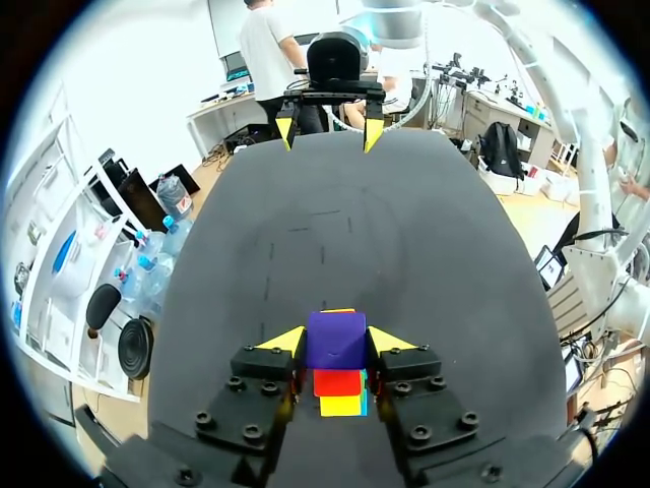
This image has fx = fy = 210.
How long would a straight line from the point at 258,280 to the point at 254,236 be in centimeters? No need to be exact. Say it as you would aloud.
nine centimetres
How long would a straight line from the point at 421,382 to the point at 436,264 be in centimeters? No need to be exact. Say it as you would aloud.
twenty-six centimetres
How long would a straight line from the point at 195,92 to the point at 328,424 be in centimeters? No need to be exact. Say it as you would aloud.
three hundred twenty-one centimetres
What depth would a depth sensor at the camera report for the point at 258,280 in centimeters? No need to be exact. Say it as you would aloud.
thirty-one centimetres
which of the point at 436,264 and the point at 421,382 does the camera see from farther away
the point at 436,264
Let me know the depth of the point at 195,92. (in centimeters) No need to be exact. Say it as you would aloud.
one hundred seventy-three centimetres
Of the point at 455,100 and the point at 254,236, which is a longer way from the camera?
the point at 455,100
I'm checking: the point at 328,424 further than 10 centimetres from the camera?
yes
